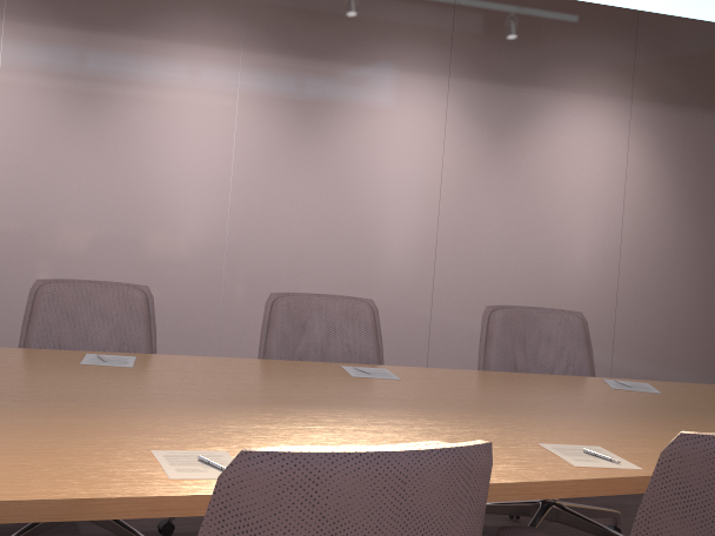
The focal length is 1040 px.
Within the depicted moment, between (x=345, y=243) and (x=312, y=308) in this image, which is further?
(x=345, y=243)

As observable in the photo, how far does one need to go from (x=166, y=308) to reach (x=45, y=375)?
381 cm

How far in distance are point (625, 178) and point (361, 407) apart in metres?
5.61

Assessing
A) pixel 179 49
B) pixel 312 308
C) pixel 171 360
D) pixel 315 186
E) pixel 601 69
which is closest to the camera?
pixel 171 360

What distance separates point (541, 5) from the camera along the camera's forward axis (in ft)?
25.4

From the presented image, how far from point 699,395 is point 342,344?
4.50 ft

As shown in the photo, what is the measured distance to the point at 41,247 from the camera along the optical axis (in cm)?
650

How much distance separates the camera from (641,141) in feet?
26.7

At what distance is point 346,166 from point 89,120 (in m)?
1.80

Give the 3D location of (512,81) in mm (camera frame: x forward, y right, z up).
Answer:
(7692, 1132, 1370)

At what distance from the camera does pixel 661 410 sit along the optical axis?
11.3 feet

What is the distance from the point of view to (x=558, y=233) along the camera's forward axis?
312 inches

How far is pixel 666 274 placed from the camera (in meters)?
8.32

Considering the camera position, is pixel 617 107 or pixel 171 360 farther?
pixel 617 107

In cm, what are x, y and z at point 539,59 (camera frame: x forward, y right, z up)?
(777, 134, 155)

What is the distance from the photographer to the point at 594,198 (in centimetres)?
803

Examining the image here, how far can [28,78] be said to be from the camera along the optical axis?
20.9ft

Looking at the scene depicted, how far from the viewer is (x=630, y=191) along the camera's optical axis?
8146mm

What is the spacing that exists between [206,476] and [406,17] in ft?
18.8

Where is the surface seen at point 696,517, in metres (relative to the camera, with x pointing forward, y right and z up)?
(1.97, 0.61, -0.45)

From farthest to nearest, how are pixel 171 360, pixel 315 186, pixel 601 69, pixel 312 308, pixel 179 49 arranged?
pixel 601 69, pixel 315 186, pixel 179 49, pixel 312 308, pixel 171 360

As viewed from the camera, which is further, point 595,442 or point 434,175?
point 434,175

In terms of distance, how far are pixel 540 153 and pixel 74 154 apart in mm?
3416
